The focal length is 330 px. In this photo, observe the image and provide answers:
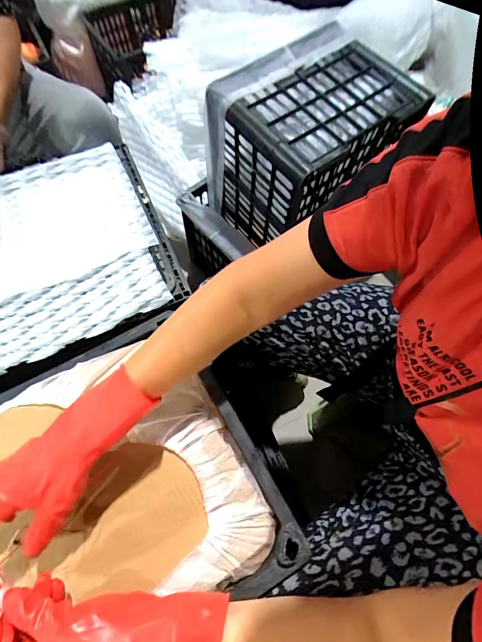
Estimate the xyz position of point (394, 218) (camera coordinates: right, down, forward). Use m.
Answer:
(0.111, -0.074, 0.240)

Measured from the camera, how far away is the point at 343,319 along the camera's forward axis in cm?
47.6

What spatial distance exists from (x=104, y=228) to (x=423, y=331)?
527mm

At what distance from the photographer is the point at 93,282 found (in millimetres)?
556

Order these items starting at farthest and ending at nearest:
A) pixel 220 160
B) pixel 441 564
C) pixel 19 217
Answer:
pixel 220 160 → pixel 19 217 → pixel 441 564

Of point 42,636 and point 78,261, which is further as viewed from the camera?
point 78,261

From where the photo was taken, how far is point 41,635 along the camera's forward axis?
0.265 metres

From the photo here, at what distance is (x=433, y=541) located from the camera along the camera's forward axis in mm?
361

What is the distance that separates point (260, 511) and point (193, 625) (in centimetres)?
11.9

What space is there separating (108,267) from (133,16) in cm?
125.9

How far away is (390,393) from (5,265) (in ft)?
2.122

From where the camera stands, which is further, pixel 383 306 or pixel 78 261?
pixel 78 261

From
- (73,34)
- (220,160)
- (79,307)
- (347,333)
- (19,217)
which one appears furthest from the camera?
(73,34)

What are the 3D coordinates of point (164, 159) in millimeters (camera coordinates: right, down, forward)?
(-230, -487, 1006)

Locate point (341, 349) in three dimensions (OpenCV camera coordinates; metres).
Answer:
(0.146, 0.041, 0.486)

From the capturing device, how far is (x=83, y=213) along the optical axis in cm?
61.3

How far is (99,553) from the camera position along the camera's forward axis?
0.348 metres

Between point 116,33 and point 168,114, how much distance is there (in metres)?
0.615

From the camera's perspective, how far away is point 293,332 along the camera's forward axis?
47.9cm

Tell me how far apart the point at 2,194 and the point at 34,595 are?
0.654m

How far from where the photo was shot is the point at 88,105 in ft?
2.510

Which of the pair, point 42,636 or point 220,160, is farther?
point 220,160

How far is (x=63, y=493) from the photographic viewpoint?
11.74 inches
